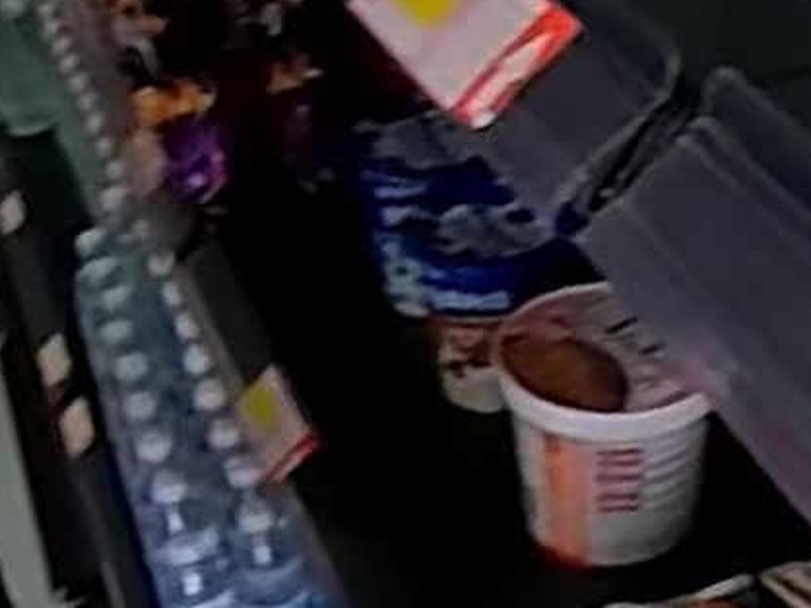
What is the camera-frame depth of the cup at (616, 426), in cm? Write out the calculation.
Edges: (600, 281), (598, 568)
Actual span across the line of sight ≈ 14.8 cm
Span in pixels = √((600 - 598)² + (568 - 281)²) = 287 px
Focal length ≈ 1540 px
Distance from the camera = focal length × actual span / span in pixels = 1540 × 14.8 / 287 = 79.4 cm
